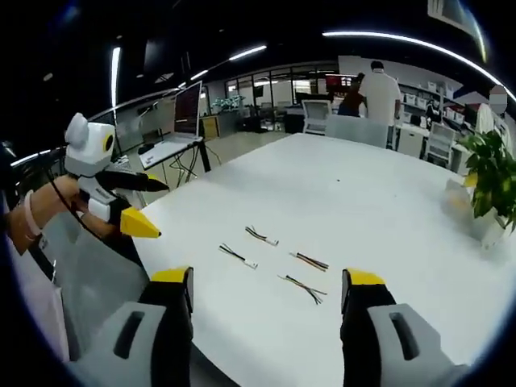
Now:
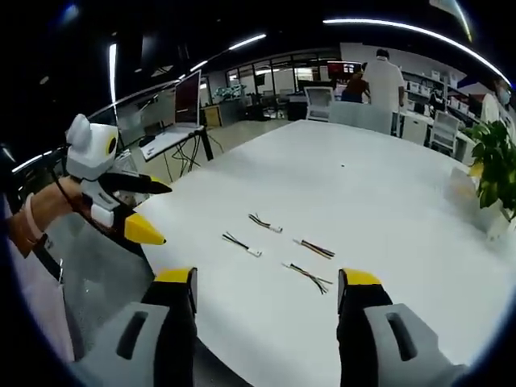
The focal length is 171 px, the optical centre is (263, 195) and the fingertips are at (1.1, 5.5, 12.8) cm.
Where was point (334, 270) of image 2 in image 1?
[331, 279]
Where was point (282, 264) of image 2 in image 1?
[278, 275]
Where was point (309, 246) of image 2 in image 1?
[304, 258]
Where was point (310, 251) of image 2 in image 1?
[304, 264]
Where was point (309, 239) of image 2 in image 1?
[304, 252]
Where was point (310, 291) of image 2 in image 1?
[305, 302]
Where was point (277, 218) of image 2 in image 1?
[273, 231]
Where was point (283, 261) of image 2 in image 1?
[279, 273]
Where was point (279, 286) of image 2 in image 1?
[274, 297]
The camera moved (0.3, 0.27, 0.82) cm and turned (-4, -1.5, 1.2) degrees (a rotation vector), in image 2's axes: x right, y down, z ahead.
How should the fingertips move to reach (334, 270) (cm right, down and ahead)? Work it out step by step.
Match in image 1: (331, 279)
Lens distortion: too large to triangulate
Depth ≈ 25.4 cm
Right of the camera ≈ 12.1 cm
Down from the camera ≈ 12.8 cm
From the fingertips = (right, down, depth) − fingertips = (12.1, 12.8, 25.4) − (1.1, 5.5, 12.8) = (11.0, 7.3, 12.6) cm
Between the fingers? no
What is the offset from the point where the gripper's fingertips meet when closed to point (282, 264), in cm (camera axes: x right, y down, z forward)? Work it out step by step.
Match in image 1: (278, 275)
Lens distortion: small
Corrected for the turn = (278, 275) rotated by (4, 1.5, -1.2) degrees = (284, 261)
Parallax in y = 261 − 264 = -3 px, too small to triangulate
Depth ≈ 28.5 cm
Right of the camera ≈ 3.3 cm
Down from the camera ≈ 12.1 cm
From the fingertips = (right, down, depth) − fingertips = (3.3, 12.1, 28.5) − (1.1, 5.5, 12.8) = (2.2, 6.6, 15.7) cm
Between the fingers? no
